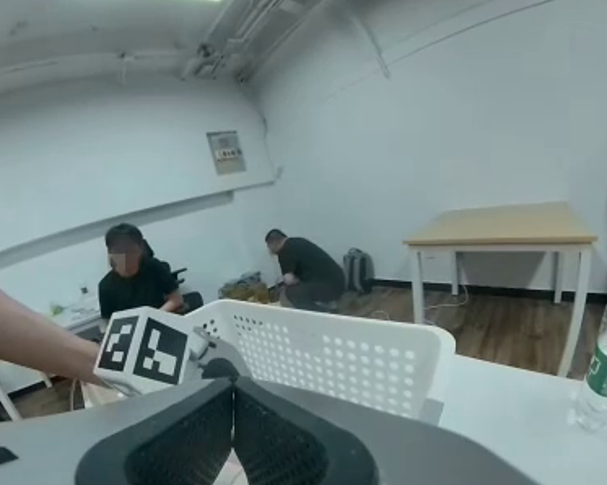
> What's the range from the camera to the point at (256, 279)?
Approximately 3.01 metres.
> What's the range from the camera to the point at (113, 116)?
Approximately 1.97 metres.
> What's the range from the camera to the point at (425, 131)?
Approximately 2.11 metres.
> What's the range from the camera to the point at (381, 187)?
Approximately 2.54 metres.
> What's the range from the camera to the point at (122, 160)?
Approximately 2.06 metres.
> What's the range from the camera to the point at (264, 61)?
Approximately 2.88 metres.
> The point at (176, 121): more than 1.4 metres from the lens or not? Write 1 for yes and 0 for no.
1
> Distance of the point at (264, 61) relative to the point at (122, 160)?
~2.22 metres
